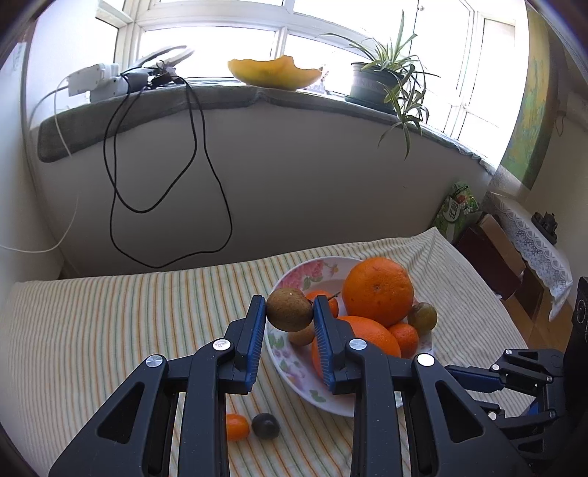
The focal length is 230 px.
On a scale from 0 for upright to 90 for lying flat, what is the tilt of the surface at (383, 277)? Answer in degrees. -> About 59 degrees.
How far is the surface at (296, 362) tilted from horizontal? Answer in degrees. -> About 31 degrees.
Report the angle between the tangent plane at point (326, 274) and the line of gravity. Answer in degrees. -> About 56 degrees.
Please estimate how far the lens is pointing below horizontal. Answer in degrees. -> About 40 degrees.
